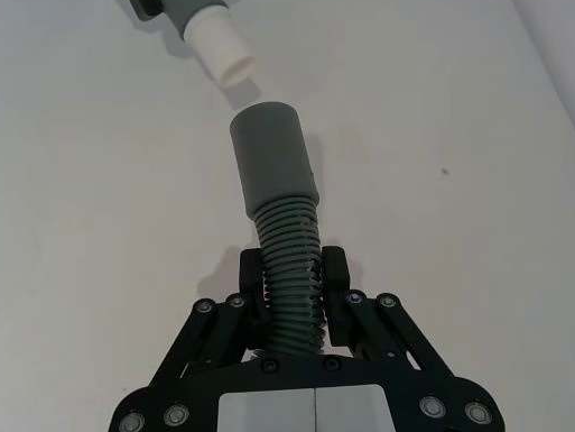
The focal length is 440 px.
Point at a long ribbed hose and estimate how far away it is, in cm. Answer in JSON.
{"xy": [287, 222], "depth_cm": 16.2}
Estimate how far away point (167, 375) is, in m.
0.122
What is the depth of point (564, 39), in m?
0.371
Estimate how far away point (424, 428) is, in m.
0.098
